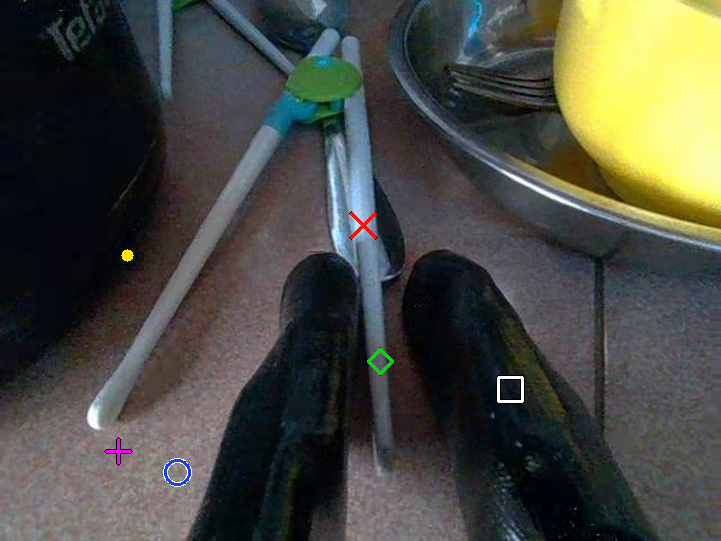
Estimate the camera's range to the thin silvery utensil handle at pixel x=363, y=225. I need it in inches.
Roughly 5 inches.
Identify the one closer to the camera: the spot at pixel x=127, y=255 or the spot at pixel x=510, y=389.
The spot at pixel x=510, y=389, by the look of it.
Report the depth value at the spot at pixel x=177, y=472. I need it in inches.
Its depth is about 4 inches.
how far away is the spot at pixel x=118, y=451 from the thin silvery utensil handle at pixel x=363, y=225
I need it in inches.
They're about 3 inches apart.
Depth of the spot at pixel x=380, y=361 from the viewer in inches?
Its depth is about 4 inches.
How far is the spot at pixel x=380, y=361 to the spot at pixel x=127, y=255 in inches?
Looks like 3 inches.
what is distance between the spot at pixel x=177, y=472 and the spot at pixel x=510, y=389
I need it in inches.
Around 3 inches.
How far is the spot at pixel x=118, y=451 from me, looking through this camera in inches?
Estimated at 4 inches.
